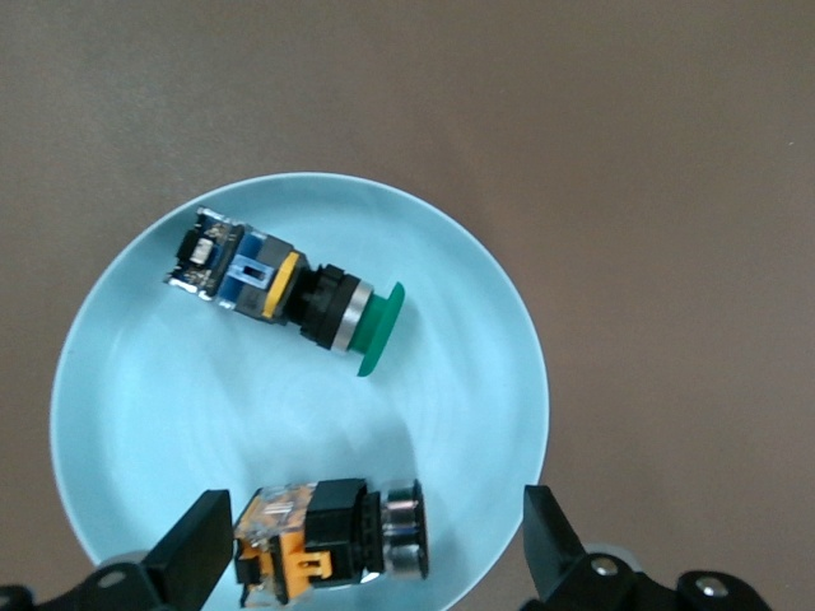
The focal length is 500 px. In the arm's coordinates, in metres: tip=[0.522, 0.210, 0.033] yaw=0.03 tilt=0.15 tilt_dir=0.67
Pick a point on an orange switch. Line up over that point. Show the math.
Orange switch: at (333, 535)
Where the gripper would land: (375, 459)
Offset right in the image: about -0.016 m
Offset up in the image: about -0.016 m
Image right, in the arm's axes = (cos(yaw), sin(yaw)) = (cos(0.03), sin(0.03)) = (1.000, 0.030)
Image up, in the arm's axes = (-sin(yaw), cos(yaw)) = (-0.030, 1.000)
Move = offset right * image right + offset up * image up = -0.016 * (1.000, 0.030) + (-0.016) * (-0.030, 1.000) = (-0.016, -0.016) m
Goal = tip + move = (0.522, 0.210) + (-0.016, -0.016) = (0.506, 0.194) m
Distance to move = sqrt((-0.016)^2 + (-0.016)^2) = 0.023 m
Lined up to begin with (within 0.02 m)? 0.023 >= 0.02, so no
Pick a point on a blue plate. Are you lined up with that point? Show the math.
Blue plate: at (141, 420)
Where the gripper would land: (375, 459)
Offset right in the image: about -0.091 m
Offset up in the image: about 0.021 m
Image right, in the arm's axes = (cos(yaw), sin(yaw)) = (cos(0.03), sin(0.03)) = (1.000, 0.030)
Image up, in the arm's axes = (-sin(yaw), cos(yaw)) = (-0.030, 1.000)
Move = offset right * image right + offset up * image up = -0.091 * (1.000, 0.030) + 0.021 * (-0.030, 1.000) = (-0.092, 0.018) m
Goal = tip + move = (0.522, 0.210) + (-0.092, 0.018) = (0.430, 0.228) m
Distance to move = sqrt((-0.092)^2 + 0.018^2) = 0.094 m
Lined up (within 0.02 m)? 0.094 >= 0.02, so no
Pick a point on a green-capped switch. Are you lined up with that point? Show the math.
Green-capped switch: at (287, 293)
Where the gripper would land: (375, 459)
Offset right in the image: about -0.030 m
Offset up in the image: about 0.069 m
Image right, in the arm's axes = (cos(yaw), sin(yaw)) = (cos(0.03), sin(0.03)) = (1.000, 0.030)
Image up, in the arm's axes = (-sin(yaw), cos(yaw)) = (-0.030, 1.000)
Move = offset right * image right + offset up * image up = -0.030 * (1.000, 0.030) + 0.069 * (-0.030, 1.000) = (-0.032, 0.068) m
Goal = tip + move = (0.522, 0.210) + (-0.032, 0.068) = (0.490, 0.278) m
Distance to move = sqrt((-0.032)^2 + 0.068^2) = 0.075 m
Lined up (within 0.02 m)? 0.075 >= 0.02, so no
